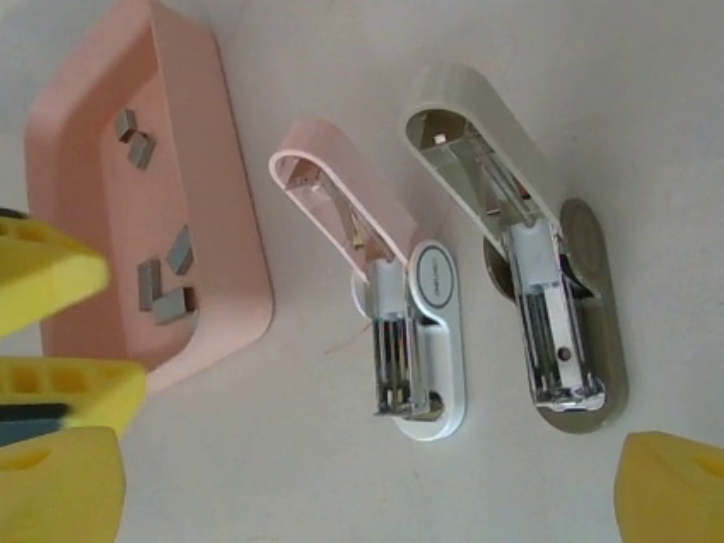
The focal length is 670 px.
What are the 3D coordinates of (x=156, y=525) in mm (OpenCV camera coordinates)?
(-100, 123, 335)

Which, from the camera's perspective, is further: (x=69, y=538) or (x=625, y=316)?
(x=625, y=316)

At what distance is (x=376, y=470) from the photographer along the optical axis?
250 mm

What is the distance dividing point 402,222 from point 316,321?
0.075m

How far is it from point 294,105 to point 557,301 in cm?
15.7

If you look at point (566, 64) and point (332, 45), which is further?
point (332, 45)

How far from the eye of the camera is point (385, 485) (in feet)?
0.810

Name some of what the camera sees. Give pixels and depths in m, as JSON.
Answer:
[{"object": "salmon-pink tray", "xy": [219, 152], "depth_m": 0.294}]

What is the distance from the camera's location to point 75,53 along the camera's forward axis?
13.66 inches

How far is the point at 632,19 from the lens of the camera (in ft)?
0.644

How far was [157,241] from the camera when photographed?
0.351 metres

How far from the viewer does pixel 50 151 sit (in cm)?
37.7

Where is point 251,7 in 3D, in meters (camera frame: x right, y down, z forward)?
(-0.053, -0.128, 0.316)

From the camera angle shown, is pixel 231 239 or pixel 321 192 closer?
pixel 321 192

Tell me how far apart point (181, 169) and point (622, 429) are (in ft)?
0.611

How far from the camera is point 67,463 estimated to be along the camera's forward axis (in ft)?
0.263

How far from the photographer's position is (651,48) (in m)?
0.193

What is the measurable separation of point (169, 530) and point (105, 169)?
0.668 ft
